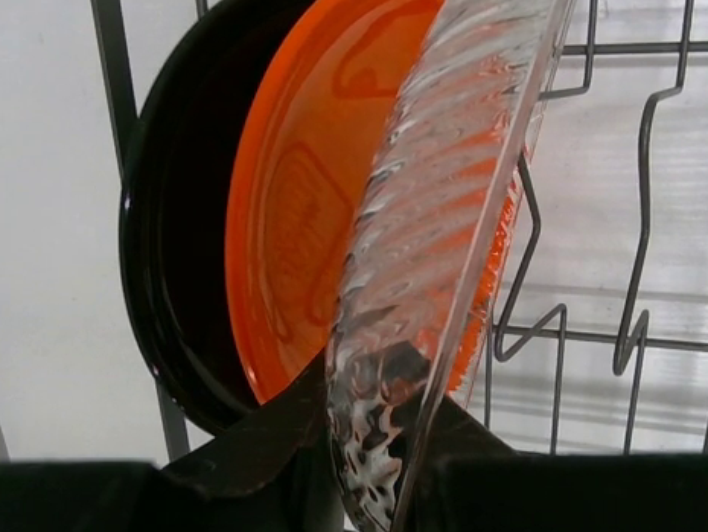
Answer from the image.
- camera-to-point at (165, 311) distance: 15.7 centimetres.
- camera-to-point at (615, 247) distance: 24.1 centimetres.
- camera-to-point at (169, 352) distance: 15.9 centimetres.
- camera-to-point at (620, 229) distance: 23.9 centimetres.
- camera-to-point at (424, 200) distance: 9.8 centimetres.
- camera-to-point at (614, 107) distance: 22.7 centimetres.
